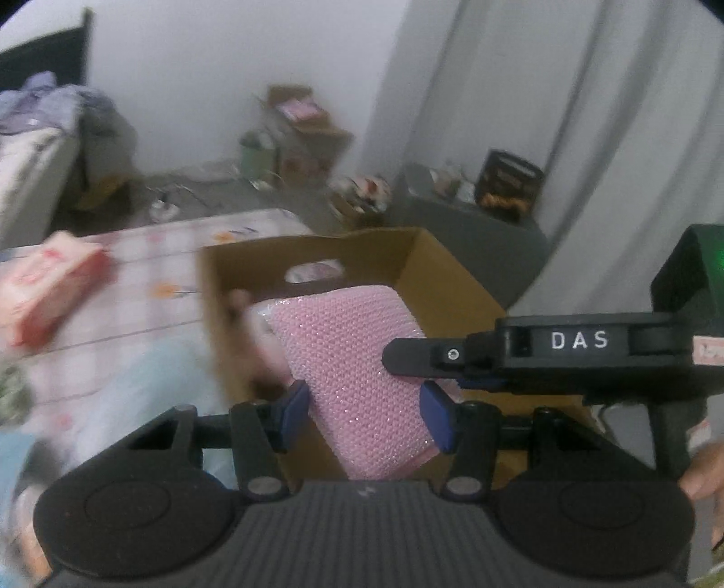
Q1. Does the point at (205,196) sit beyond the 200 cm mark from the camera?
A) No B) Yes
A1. A

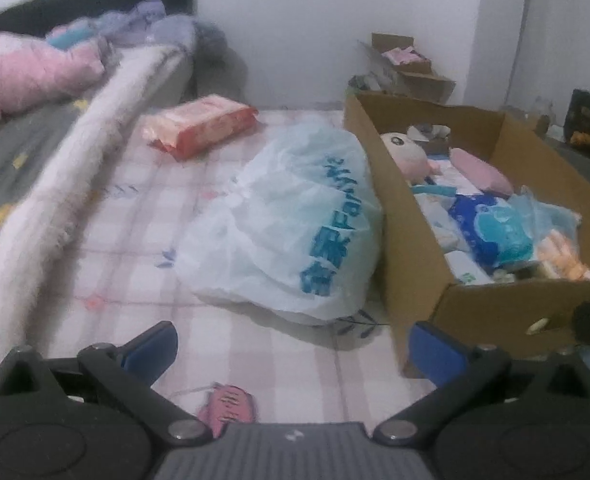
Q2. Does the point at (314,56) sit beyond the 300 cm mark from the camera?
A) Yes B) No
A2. B

